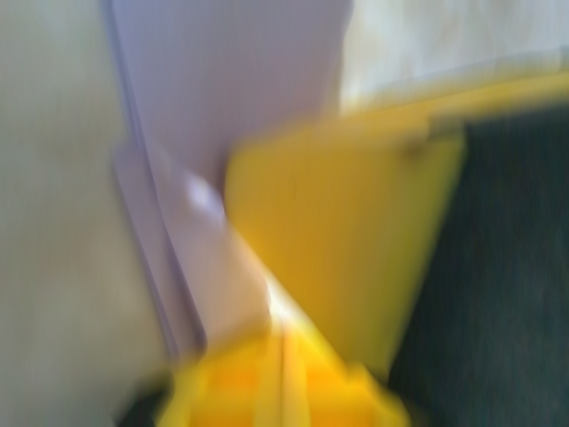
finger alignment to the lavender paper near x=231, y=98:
Left by 0.9 centimetres and up by 6.4 centimetres.
